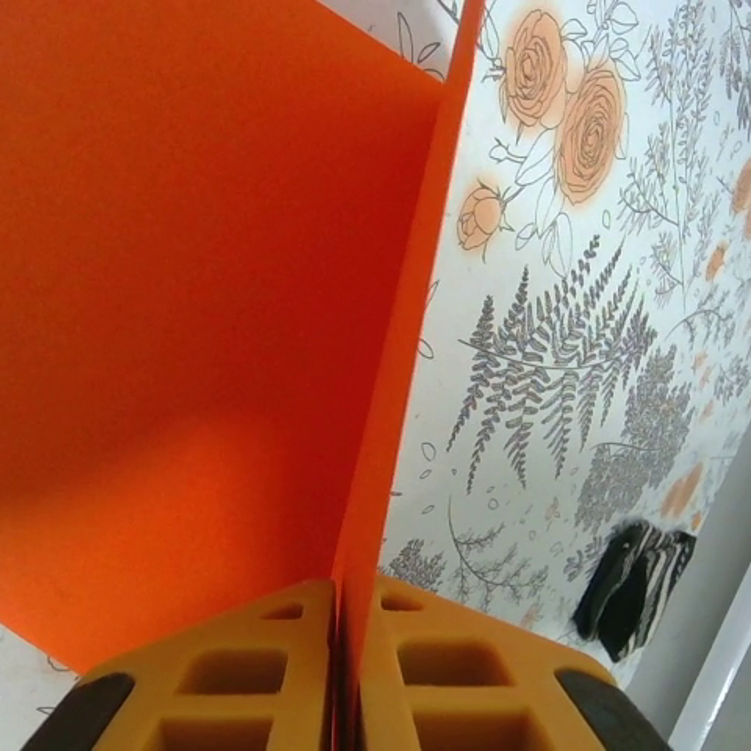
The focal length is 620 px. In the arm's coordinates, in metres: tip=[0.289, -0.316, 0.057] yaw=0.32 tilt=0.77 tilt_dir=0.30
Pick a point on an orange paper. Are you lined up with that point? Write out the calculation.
Orange paper: at (191, 249)
Spot straight below the gripper: (207, 500)
Gap right in the picture ≈ 0.005 m (measured parallel to the ground, though from here the point appears left of the landing spot)
Gap up in the picture ≈ 0.048 m
Picture right, in the arm's axes = (cos(yaw), sin(yaw)) = (cos(0.32), sin(0.32)) = (0.949, 0.315)
Picture up, in the arm's axes = (-sin(yaw), cos(yaw)) = (-0.315, 0.949)
Move = gap right · picture right + gap up · picture up = 0.005 · (0.949, 0.315) + 0.048 · (-0.315, 0.949) = (-0.010, 0.047) m
Goal = tip + move = (0.289, -0.316) + (-0.010, 0.047) = (0.279, -0.269) m
Length of the move = √((-0.010)² + 0.047²) = 0.048 m
Lined up (within 0.02 m)? 0.048 ≥ 0.02, so no
